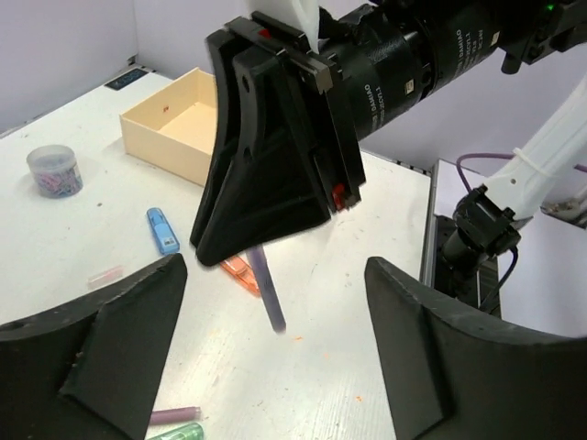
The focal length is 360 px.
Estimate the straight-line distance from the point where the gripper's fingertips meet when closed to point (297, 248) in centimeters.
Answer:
39.4

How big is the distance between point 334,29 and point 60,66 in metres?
0.698

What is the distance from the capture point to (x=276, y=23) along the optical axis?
0.151m

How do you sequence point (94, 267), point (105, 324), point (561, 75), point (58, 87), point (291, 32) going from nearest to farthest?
point (105, 324) → point (291, 32) → point (94, 267) → point (561, 75) → point (58, 87)

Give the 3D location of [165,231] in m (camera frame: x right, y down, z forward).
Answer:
(-0.168, 0.011, 0.499)

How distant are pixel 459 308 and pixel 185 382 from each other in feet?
1.195

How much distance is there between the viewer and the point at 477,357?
0.063m

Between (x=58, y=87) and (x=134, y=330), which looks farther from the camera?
(x=58, y=87)

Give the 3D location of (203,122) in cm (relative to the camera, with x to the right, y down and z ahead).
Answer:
(-16.4, -19.8, 70.6)

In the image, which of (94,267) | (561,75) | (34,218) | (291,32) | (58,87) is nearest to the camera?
(291,32)

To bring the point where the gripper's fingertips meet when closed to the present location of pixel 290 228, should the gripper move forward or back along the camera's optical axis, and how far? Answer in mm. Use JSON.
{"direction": "forward", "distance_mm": 62}

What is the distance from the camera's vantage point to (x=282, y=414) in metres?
0.382

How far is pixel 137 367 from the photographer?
0.106 m

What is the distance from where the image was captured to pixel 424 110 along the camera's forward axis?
73.0 centimetres

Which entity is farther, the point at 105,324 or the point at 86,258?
the point at 86,258

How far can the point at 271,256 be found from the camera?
523 mm

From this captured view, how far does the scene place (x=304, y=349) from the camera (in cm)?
43.7

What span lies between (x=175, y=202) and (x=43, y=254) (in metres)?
0.187

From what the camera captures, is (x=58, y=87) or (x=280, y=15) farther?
(x=58, y=87)

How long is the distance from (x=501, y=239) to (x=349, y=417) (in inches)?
11.98

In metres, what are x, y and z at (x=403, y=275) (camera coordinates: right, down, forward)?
(0.038, 0.017, 0.117)

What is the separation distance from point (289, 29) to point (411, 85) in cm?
7.0

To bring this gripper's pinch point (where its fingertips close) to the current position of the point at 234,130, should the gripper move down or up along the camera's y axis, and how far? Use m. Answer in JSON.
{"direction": "up", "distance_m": 0.065}

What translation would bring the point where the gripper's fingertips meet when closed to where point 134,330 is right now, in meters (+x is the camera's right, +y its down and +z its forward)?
(-0.039, 0.015, -0.045)

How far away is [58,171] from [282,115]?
456mm

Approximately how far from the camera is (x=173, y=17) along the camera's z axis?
2.536 ft

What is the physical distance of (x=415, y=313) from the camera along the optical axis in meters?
0.094
